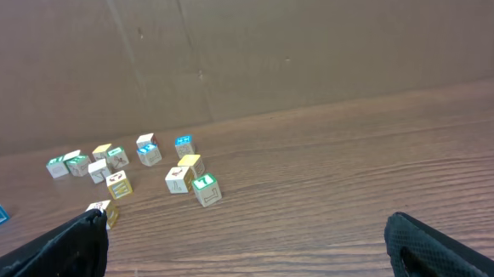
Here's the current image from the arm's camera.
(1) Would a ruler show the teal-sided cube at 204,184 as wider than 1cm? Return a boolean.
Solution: True
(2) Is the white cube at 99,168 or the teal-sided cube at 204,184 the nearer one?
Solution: The teal-sided cube
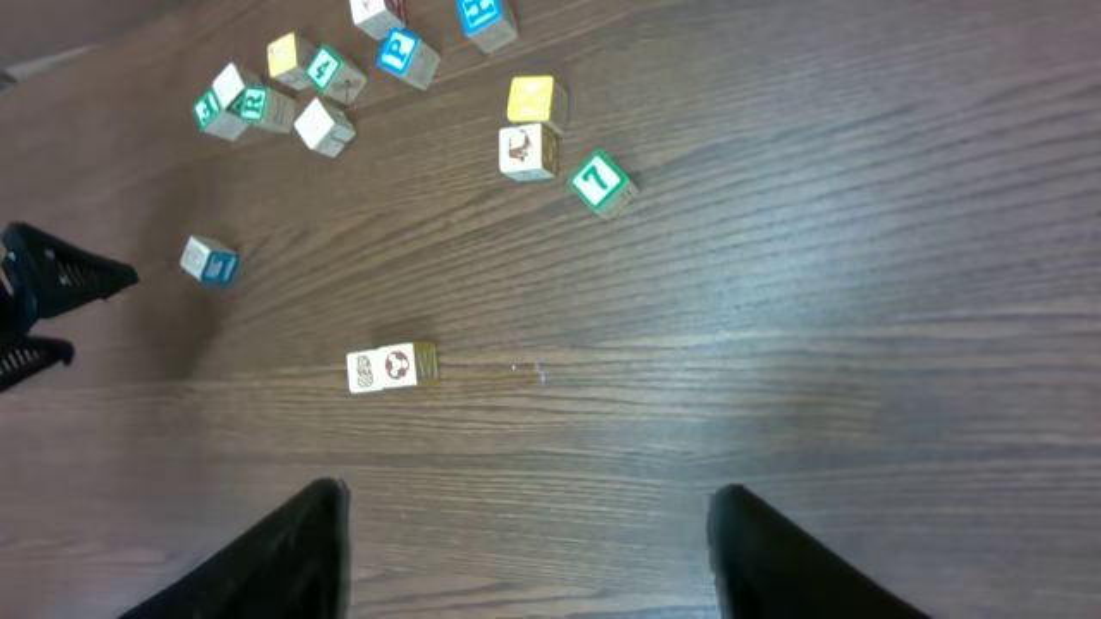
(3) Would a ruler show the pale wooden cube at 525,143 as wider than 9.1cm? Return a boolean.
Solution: False
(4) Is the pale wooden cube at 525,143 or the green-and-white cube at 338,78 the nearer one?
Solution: The pale wooden cube
